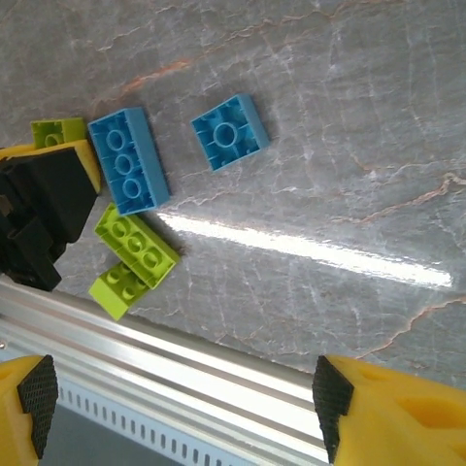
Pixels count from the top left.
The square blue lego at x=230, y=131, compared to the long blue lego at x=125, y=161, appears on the right side in the image.
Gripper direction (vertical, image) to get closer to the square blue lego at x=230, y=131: up.
